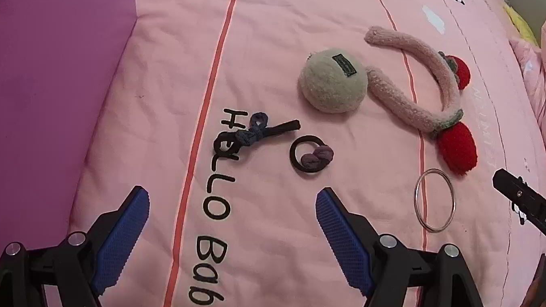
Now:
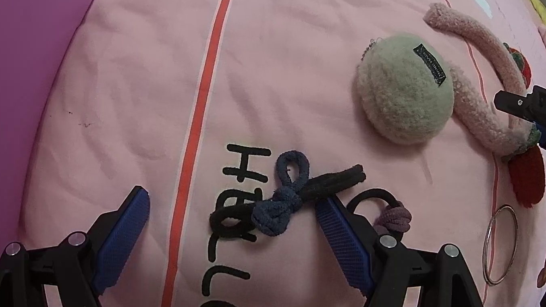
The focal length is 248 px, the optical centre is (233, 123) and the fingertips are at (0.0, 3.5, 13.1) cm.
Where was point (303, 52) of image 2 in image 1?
[269, 61]
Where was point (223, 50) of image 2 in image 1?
[223, 59]
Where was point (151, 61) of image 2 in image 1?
[181, 63]
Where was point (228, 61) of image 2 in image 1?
[225, 66]
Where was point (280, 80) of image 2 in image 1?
[255, 76]
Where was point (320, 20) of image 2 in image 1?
[283, 42]
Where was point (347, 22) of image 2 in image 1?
[301, 43]
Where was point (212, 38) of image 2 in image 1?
[216, 52]
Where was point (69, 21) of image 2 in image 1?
[121, 33]
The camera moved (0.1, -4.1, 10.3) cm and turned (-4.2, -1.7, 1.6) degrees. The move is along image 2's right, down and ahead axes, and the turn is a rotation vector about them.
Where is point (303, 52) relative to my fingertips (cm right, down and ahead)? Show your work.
Same point in image 1: (269, 61)
Lens distortion: small
Without the rotation = (269, 61) rotated by (4.2, 1.7, -1.6) degrees = (275, 40)
Parallax in x = 275 - 303 = -28 px
Pixels from centre = 275 - 233 = 42 px
Depth = (focal length * move right - pixels from centre * move ahead) / parallax = (248 * 0.1 - 42 * 10.3) / (-28) = (24.8 - 432.6) / (-28) = -407.8 / (-28) = 14.6 cm
Right of the camera ~ 4.4 cm
Down from the camera ~ -4.4 cm
From the fingertips = (right, down, depth) - fingertips = (4.4, -4.4, 14.6) - (0.0, 3.5, 13.1) = (4.4, -7.9, 1.5) cm
Is that point where the fingertips would close? no
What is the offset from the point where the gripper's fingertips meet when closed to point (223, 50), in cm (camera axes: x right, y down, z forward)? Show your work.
Same point in image 1: (223, 59)
Lens distortion: small
Without the rotation = (223, 59) rotated by (4.2, 1.7, -1.6) degrees = (228, 39)
Parallax in y = 39 - 50 = -11 px
Pixels from centre = 39 - 123 = -84 px
Depth = (focal length * move down - pixels from centre * move ahead) / parallax = (248 * (-4.1) - (-84) * 10.3) / (-11) = (-1016.8 - (-865.2)) / (-11) = -151.6 / (-11) = 13.8 cm
Right of the camera = (x - centre x) * depth / focal length = (223 - 233) * 13.8 / 248 = -0.6 cm
Down from the camera = (y - centre y) * depth / focal length = (50 - 123) * 13.8 / 248 = -4.1 cm
From the fingertips = (right, down, depth) - fingertips = (-0.6, -4.1, 13.8) - (0.0, 3.5, 13.1) = (-0.6, -7.6, 0.7) cm
Is that point where the fingertips would close? no
